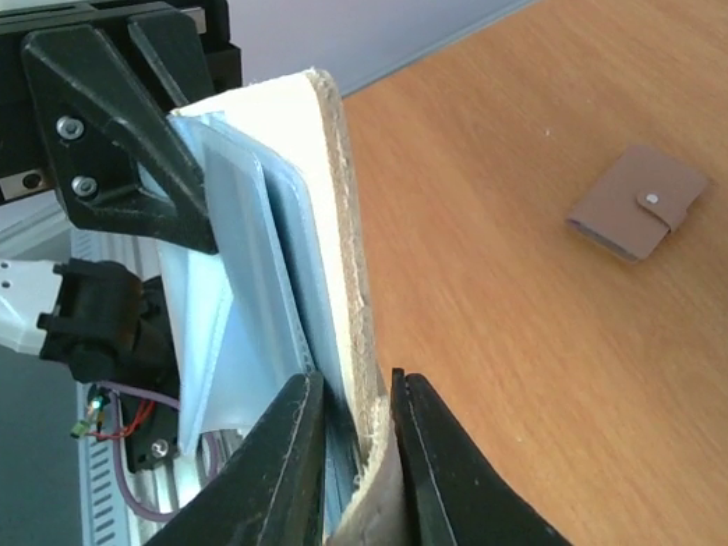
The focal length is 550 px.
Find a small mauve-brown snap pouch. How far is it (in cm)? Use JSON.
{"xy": [639, 204], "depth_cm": 48.1}
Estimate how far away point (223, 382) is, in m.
0.14
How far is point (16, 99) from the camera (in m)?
0.16
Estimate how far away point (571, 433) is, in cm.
41.2
